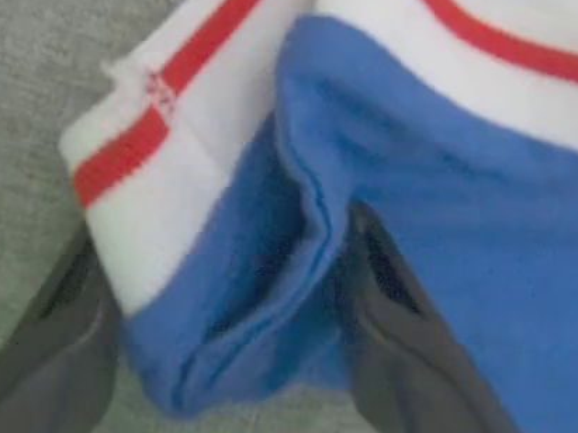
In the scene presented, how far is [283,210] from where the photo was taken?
0.351 ft

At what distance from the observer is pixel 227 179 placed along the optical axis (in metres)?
0.102

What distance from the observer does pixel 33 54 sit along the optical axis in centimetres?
10.9

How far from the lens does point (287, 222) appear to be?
4.23 inches

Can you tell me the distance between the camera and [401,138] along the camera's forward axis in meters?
0.109

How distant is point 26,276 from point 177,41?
46mm

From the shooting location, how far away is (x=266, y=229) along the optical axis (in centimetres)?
10.5

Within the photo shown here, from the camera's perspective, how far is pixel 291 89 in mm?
102

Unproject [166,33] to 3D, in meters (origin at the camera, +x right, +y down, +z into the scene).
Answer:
(-0.020, -0.029, 0.106)

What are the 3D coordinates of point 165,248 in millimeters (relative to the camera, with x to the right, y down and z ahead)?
(-17, 4, 94)

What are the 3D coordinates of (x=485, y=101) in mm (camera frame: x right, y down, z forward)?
(32, -19, 115)

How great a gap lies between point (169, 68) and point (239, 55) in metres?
0.012

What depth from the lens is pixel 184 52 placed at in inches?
4.18

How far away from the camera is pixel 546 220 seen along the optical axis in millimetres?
118

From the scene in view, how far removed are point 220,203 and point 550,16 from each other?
0.217 ft

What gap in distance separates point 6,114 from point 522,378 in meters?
0.097
